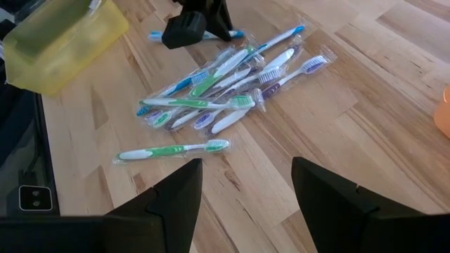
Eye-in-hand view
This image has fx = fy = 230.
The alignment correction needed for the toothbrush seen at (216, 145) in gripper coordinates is 28 millimetres left and 72 millimetres down.
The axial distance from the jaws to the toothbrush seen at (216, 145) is 175 millimetres.
